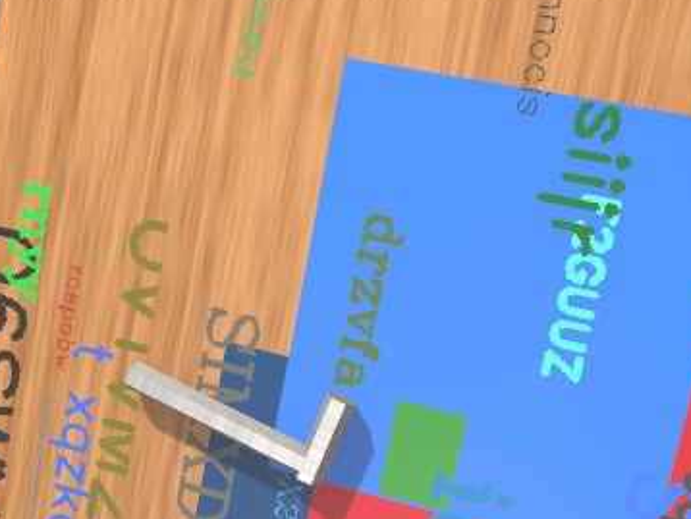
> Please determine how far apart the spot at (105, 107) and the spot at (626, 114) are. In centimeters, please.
9
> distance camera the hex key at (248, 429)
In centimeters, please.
17
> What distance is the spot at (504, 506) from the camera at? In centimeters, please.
16
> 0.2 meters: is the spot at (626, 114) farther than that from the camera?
No
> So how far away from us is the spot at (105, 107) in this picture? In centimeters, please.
18
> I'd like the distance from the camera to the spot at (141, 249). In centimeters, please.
18
